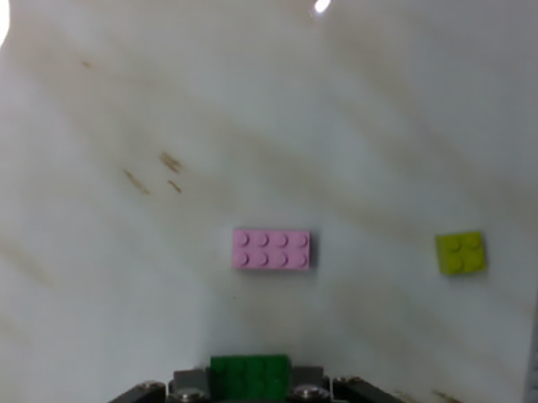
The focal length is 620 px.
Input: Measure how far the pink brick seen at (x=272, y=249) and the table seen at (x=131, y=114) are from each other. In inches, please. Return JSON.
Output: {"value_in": 3}
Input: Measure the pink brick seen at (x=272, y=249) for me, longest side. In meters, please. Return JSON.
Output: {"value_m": 0.03}
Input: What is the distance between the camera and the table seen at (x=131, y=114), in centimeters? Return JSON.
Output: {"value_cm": 27}
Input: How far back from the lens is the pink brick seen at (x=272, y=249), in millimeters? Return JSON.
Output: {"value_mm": 257}
